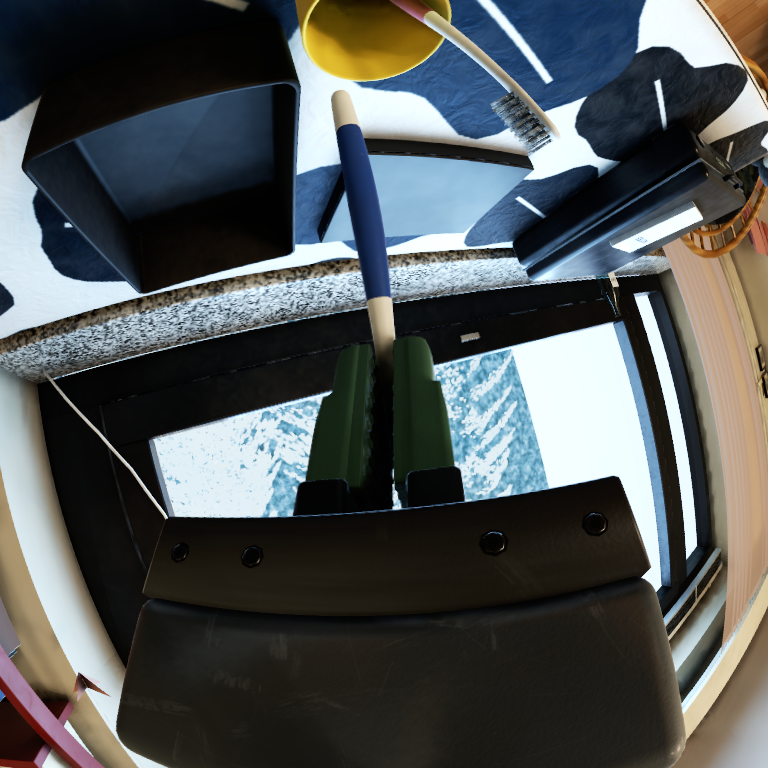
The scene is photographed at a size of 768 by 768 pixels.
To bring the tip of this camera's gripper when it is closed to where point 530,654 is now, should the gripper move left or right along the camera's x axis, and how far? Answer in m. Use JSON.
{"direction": "right", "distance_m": 0.017}

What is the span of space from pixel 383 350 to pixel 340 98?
0.336ft

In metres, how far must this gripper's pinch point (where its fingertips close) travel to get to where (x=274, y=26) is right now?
0.252

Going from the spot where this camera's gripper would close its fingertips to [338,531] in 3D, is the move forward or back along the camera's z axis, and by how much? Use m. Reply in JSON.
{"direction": "back", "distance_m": 0.066}

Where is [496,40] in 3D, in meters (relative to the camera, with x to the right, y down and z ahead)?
(0.096, -0.293, 0.229)

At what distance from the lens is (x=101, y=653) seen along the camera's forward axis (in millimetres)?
490

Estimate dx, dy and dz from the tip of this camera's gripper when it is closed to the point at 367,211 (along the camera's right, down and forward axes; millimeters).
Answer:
(-8, -57, -12)

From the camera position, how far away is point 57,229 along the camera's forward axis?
0.281 metres

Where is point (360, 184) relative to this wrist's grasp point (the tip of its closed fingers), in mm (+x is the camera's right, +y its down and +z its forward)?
(-11, -68, -12)

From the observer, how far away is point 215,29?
0.539 ft

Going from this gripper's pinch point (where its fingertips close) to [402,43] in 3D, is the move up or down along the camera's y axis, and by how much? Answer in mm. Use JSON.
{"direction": "up", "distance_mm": 191}

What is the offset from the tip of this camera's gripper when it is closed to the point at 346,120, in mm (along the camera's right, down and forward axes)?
(-17, -99, -10)

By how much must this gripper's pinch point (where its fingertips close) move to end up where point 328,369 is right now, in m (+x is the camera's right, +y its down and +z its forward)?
(-0.122, -0.031, 0.691)

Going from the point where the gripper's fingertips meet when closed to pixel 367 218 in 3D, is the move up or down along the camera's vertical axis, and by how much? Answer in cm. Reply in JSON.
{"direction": "up", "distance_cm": 5.5}

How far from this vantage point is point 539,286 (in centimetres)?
112.8

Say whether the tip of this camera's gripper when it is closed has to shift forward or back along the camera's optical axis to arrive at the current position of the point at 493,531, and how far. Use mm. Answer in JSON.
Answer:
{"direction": "back", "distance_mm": 72}

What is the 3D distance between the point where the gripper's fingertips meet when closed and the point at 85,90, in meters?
0.263

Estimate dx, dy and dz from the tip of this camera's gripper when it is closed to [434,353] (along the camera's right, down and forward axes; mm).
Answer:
(118, -73, 791)
